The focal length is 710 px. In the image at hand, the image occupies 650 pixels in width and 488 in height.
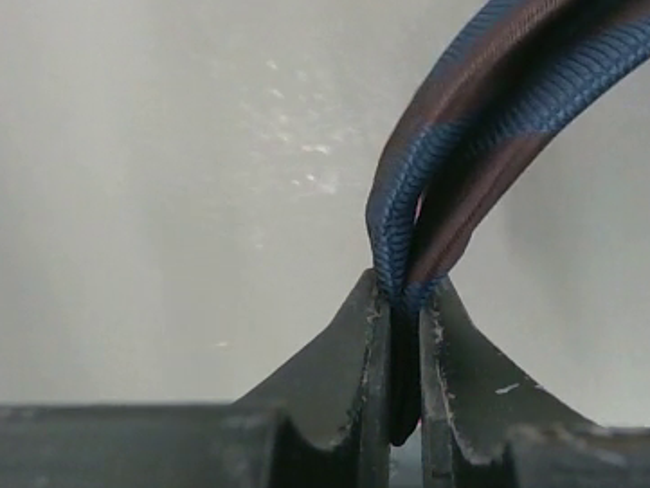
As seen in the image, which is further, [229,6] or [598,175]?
[229,6]

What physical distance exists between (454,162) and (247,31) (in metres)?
0.103

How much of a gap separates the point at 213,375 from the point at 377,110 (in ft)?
0.337

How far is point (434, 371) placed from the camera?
91 mm

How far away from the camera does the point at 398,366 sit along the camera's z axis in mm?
110

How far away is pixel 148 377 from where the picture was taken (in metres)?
0.244

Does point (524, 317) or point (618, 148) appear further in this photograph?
point (524, 317)

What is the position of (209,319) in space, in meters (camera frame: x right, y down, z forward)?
(-0.036, 0.024, 0.229)

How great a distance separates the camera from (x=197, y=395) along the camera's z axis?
0.785 ft

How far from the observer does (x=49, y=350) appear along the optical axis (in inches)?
9.99

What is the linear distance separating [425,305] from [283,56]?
0.104 m

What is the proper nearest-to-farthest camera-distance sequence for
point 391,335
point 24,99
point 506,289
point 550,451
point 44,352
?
point 550,451
point 391,335
point 506,289
point 24,99
point 44,352

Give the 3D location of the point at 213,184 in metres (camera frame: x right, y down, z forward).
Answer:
(-0.033, -0.018, 0.215)

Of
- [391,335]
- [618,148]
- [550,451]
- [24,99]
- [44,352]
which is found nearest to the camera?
[550,451]

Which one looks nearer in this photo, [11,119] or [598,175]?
[598,175]

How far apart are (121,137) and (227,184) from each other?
0.122 feet

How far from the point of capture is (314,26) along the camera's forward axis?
0.628 ft

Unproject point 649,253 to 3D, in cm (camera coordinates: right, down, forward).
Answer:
(8.6, 0.3, 17.9)

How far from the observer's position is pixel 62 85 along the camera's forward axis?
22.3 centimetres

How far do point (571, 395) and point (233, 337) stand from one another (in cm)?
10.4

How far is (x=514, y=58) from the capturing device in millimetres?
110

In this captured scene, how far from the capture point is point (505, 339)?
19.9 centimetres

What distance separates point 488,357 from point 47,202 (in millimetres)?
183
